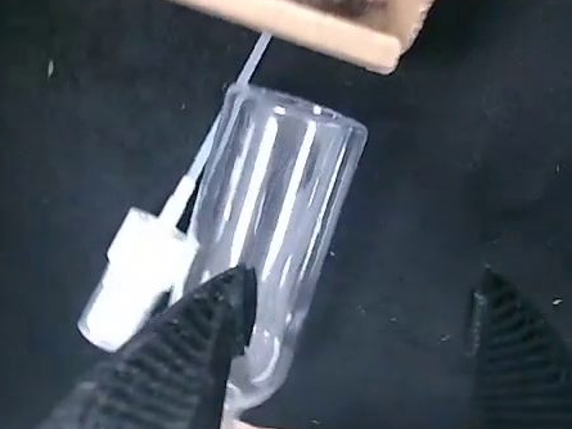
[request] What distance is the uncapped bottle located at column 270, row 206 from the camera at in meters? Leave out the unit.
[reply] 0.189
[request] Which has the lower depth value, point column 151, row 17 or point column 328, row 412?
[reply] point column 151, row 17
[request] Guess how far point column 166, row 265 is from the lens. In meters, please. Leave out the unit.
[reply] 0.192
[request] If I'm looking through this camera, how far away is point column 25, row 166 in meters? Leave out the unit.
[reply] 0.195
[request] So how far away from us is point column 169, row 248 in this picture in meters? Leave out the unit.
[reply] 0.190
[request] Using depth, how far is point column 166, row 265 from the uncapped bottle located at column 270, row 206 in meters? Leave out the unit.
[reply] 0.039
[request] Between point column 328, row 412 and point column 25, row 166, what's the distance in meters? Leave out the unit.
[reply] 0.136
